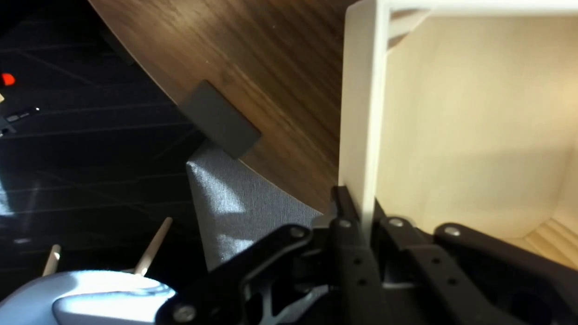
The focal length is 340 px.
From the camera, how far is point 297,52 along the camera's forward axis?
0.20m

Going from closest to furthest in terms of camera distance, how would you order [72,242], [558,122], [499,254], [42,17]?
[499,254]
[558,122]
[42,17]
[72,242]

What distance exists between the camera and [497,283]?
10.5cm

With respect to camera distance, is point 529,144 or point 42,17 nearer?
point 529,144

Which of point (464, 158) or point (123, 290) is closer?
point (464, 158)

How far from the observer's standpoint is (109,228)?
1408mm

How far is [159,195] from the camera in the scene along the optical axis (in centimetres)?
134.5

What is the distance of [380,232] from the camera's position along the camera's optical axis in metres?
0.13

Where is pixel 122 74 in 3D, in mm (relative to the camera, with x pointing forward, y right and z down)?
(1137, -550, -293)

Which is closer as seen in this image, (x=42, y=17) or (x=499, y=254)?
(x=499, y=254)

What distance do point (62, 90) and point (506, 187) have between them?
4.356 ft

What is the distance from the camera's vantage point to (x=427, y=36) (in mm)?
175

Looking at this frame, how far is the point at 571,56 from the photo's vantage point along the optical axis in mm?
180

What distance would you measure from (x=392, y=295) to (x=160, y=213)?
140.8 centimetres

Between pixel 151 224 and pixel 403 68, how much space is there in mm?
1403

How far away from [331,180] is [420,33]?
0.11 m

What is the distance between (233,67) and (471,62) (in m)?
0.13

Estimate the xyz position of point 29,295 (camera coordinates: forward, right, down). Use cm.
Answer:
(108.1, -82.0, 42.2)

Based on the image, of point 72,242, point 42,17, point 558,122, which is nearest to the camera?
point 558,122

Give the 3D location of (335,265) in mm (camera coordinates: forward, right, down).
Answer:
(97, 13, 30)

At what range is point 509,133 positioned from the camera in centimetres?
19.6

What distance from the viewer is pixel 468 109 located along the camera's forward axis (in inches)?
7.50

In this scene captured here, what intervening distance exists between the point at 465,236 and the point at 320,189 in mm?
133
